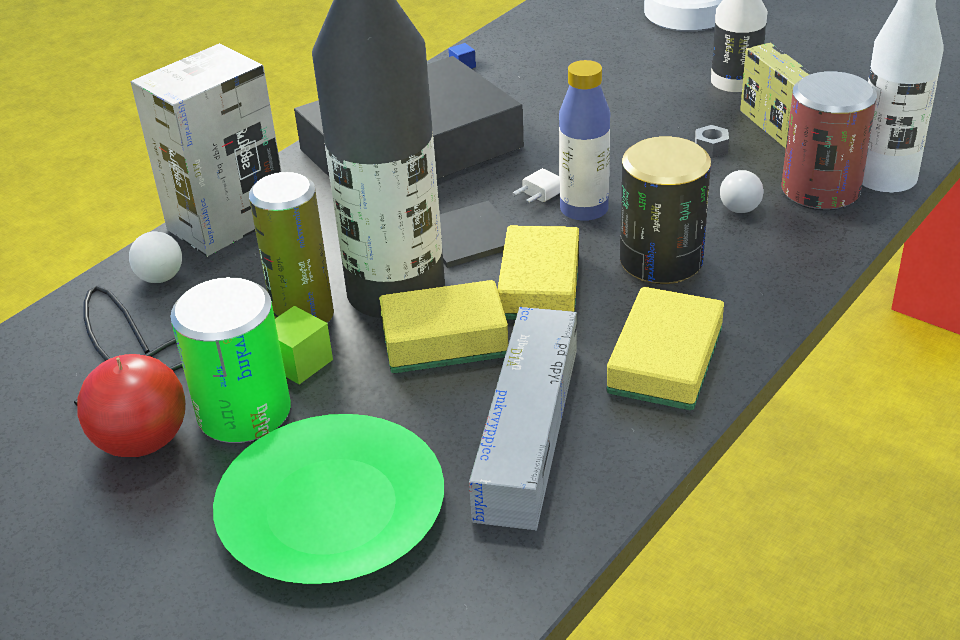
Query: Would the box @ 524,420 be more than 0.4 meters from the camera in this shot? Reply YES or NO.
Result: YES
Query: Would the spot at pixel 693,152 be more than 3 meters from the camera in this shot? Reply YES or NO.
Result: NO
Query: Would the sponge @ 539,269 be more than 2 meters from the camera in this shot? Reply YES or NO.
Result: NO
Query: Would the block @ 303,343 be more than 2 meters from the camera in this shot? Reply YES or NO.
Result: NO
Query: Would the spot at pixel 409,291 be more than 2 meters from the camera in this shot? Reply YES or NO.
Result: NO
